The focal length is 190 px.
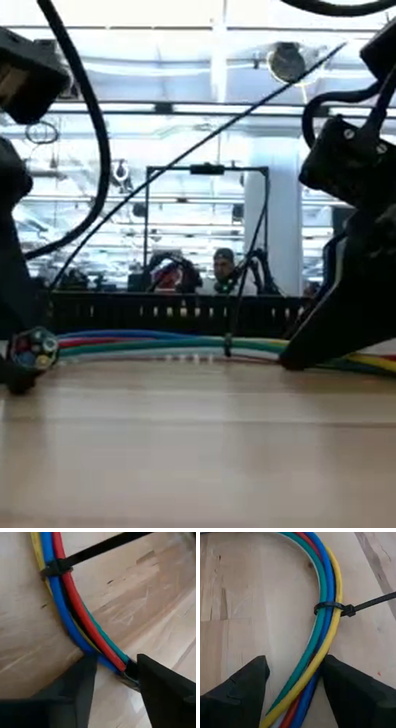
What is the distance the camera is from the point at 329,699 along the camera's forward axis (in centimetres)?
9.6

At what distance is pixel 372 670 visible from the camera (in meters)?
0.116

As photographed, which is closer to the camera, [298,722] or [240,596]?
[298,722]

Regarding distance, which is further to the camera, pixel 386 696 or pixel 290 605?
pixel 290 605

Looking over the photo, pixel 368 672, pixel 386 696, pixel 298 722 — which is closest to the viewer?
pixel 386 696

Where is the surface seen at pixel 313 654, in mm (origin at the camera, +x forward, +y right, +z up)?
(110, 9, -14)

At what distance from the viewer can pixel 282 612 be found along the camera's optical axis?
0.128m

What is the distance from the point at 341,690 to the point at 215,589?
106mm

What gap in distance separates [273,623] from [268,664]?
28 millimetres

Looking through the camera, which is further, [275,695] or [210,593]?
[210,593]

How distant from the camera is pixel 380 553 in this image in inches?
6.45

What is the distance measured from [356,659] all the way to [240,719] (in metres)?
0.082

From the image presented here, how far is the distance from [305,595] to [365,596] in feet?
0.140

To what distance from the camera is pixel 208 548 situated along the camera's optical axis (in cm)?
14.7

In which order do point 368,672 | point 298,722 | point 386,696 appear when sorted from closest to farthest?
point 386,696 < point 298,722 < point 368,672

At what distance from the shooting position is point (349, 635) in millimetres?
125

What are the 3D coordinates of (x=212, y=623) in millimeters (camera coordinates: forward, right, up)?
(118, -56, 4)

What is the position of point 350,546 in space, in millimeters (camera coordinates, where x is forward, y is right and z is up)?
(165, 44, 71)

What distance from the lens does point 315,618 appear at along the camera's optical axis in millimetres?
128

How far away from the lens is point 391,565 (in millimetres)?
158

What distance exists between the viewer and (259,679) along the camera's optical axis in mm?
81

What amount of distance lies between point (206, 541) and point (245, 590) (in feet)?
0.209
